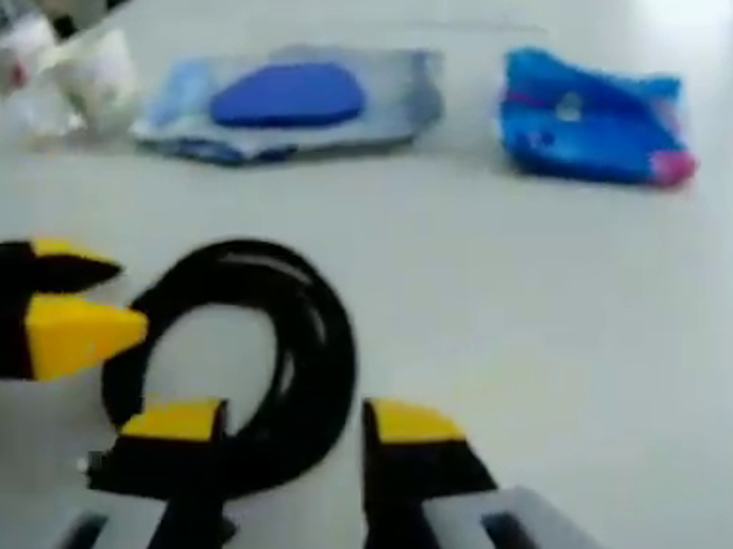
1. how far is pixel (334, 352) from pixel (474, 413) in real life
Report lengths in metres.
0.057 metres
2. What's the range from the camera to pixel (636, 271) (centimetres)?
16.1 centimetres
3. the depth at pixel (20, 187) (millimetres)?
250 millimetres
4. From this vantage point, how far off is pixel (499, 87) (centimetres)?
25.1 centimetres
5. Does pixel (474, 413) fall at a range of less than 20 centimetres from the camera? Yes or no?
Yes
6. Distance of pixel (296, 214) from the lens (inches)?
7.8 inches
